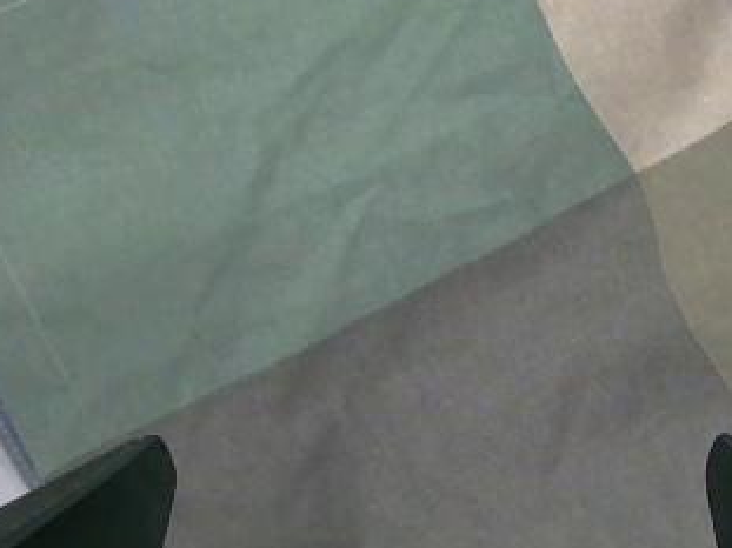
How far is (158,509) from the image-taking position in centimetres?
14.5

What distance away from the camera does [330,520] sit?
0.942ft

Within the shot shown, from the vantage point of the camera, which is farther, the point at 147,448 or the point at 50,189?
the point at 50,189

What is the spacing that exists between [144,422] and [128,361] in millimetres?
20

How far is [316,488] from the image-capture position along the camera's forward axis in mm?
288

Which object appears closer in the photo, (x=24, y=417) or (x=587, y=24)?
(x=24, y=417)

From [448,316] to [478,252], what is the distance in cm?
2.3

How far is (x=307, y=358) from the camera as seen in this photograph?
29.3 centimetres

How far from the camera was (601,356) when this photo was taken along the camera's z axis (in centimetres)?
29.7

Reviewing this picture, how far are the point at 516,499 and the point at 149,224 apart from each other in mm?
145

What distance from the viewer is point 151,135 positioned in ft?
0.98

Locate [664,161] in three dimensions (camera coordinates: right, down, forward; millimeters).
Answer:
(101, -38, 308)

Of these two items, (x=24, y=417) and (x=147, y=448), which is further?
(x=24, y=417)

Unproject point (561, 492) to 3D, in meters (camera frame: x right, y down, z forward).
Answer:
(0.063, 0.071, 0.291)

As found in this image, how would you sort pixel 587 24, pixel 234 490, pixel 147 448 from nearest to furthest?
1. pixel 147 448
2. pixel 234 490
3. pixel 587 24

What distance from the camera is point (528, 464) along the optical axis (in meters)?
0.29

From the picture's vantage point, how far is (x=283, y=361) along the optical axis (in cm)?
29.3

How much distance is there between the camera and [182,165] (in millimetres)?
300

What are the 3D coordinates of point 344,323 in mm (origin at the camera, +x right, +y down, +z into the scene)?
(-6, 16, 295)

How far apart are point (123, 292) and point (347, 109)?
0.09m

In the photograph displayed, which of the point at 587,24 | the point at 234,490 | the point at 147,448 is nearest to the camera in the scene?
the point at 147,448

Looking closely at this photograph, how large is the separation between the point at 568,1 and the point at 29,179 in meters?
0.18

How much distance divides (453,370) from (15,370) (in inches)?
5.31
